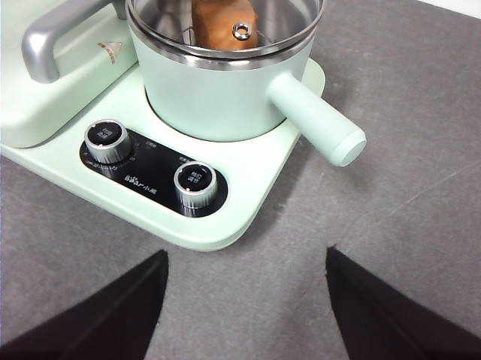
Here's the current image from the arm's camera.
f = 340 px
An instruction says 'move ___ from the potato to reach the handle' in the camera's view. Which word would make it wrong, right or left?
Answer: Left
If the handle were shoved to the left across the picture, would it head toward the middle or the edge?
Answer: The middle
